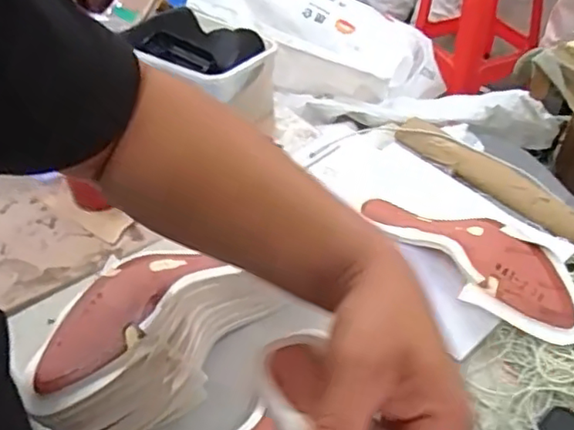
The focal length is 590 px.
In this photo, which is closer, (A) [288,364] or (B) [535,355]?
(A) [288,364]

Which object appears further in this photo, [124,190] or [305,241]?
[124,190]

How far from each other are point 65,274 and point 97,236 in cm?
5.7

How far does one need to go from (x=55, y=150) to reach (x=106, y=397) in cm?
17.9

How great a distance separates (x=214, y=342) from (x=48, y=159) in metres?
0.21

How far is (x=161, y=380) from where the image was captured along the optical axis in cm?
45.4

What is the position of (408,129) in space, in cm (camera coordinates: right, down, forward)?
(15.2, -10.4, 73.1)

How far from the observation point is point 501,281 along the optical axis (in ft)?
1.66

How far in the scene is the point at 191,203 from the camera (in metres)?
0.39

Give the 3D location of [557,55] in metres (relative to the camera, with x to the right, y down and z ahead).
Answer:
(0.457, -0.268, 0.975)

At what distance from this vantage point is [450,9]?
2684mm

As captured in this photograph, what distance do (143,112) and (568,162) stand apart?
1225mm

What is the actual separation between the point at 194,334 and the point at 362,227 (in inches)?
7.93

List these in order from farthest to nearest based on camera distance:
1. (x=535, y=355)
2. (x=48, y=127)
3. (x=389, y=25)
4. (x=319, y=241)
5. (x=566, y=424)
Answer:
(x=389, y=25)
(x=535, y=355)
(x=566, y=424)
(x=48, y=127)
(x=319, y=241)

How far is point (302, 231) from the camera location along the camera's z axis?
1.142ft

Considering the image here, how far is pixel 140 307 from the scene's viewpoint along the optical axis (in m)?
0.47

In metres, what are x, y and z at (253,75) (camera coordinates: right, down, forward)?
(-0.038, -0.175, 0.782)

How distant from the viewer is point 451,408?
0.26m

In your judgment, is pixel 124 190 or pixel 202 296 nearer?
pixel 124 190

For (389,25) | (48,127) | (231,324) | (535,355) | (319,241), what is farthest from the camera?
(389,25)

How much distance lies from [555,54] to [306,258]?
80.4 cm

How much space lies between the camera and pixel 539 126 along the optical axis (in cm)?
121.6

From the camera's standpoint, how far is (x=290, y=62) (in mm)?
1081
